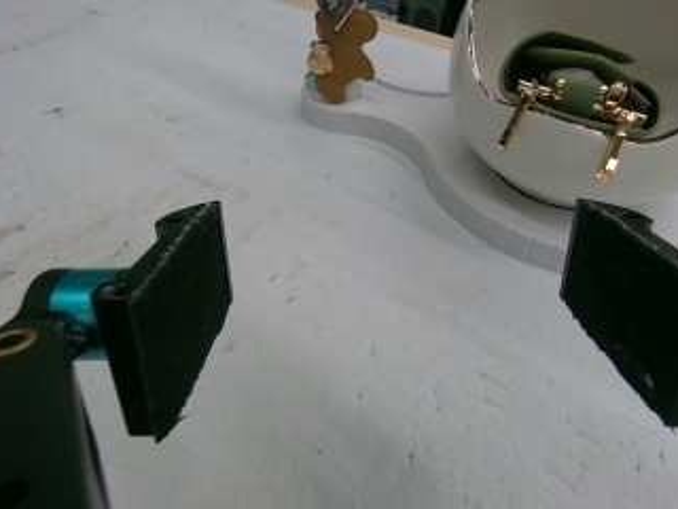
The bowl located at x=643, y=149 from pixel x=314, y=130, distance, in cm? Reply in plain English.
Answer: Around 18.2 cm.
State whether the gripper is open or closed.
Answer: Open
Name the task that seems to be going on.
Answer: Possibly reaching for an item on the stand
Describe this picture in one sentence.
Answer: Two black gripper fingers reach over a scuffed white surface toward a wavy-edged white stand that holds a brown gingerbread-shaped figure and a rounded white container with a green item and gold hardware inside.
